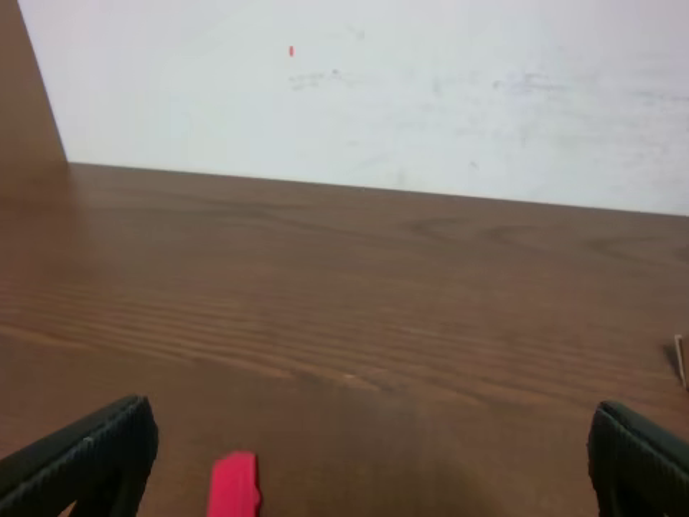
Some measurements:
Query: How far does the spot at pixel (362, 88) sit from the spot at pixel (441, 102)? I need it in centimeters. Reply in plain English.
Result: I'd say 9.6 cm.
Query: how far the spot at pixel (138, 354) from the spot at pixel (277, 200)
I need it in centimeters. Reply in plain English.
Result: About 28.6 cm, straight-line.
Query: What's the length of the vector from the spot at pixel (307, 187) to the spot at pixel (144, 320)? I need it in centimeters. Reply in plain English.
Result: I'd say 30.2 cm.
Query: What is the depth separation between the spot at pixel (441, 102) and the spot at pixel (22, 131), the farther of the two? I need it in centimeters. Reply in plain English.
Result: My estimate is 9.3 cm.
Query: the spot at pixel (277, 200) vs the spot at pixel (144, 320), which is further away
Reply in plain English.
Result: It would be the spot at pixel (277, 200).
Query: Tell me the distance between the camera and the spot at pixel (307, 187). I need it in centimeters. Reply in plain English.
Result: That's 62.8 cm.
